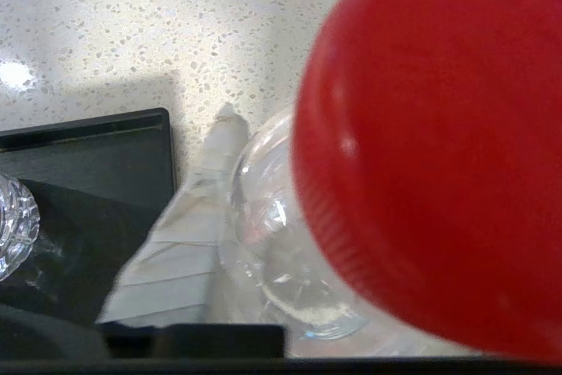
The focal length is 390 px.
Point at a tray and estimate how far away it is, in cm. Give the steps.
Position in the image: (93, 167)
Opposite edges: (47, 126), (76, 323)
Apparent span = √((76 - 47)² + (323 - 126)²) = 199 px
Physical span ≈ 11.1 cm
Distance = focal length × physical span / apparent span = 390 × 11.1 / 199 = 21.8 cm
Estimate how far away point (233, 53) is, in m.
0.25
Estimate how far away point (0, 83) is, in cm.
24.0
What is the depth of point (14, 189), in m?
0.20
